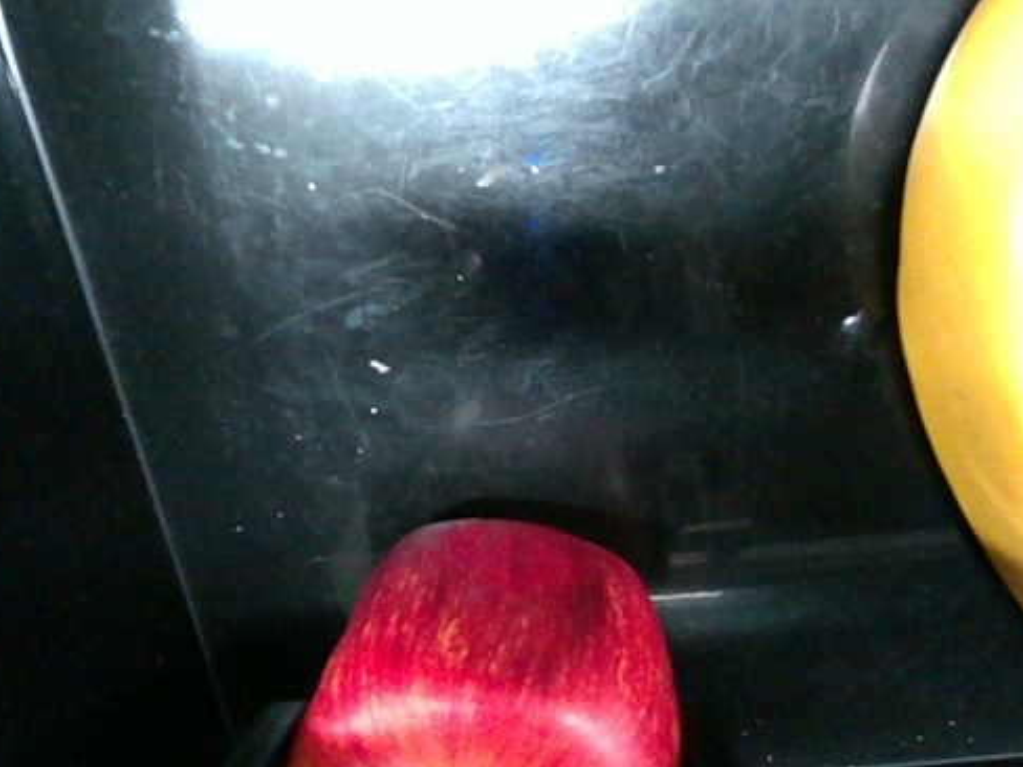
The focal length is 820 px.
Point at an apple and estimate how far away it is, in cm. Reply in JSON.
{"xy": [485, 761], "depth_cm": 11.9}
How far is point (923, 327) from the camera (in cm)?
14.1
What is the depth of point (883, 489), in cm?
16.9
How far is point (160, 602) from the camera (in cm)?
17.0
